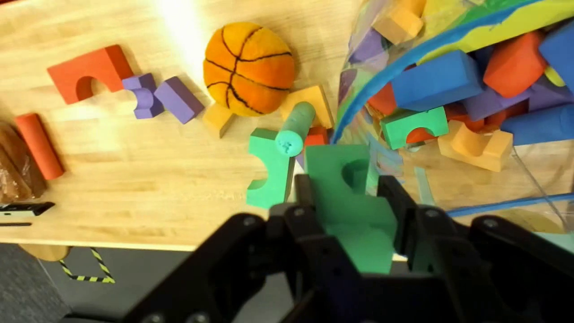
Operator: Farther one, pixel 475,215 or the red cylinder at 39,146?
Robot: the red cylinder at 39,146
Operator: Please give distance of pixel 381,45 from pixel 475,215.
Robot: 375 millimetres
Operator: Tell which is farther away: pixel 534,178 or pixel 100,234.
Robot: pixel 100,234
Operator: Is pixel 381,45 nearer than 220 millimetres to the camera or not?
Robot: no
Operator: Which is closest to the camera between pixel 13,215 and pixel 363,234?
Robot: pixel 363,234
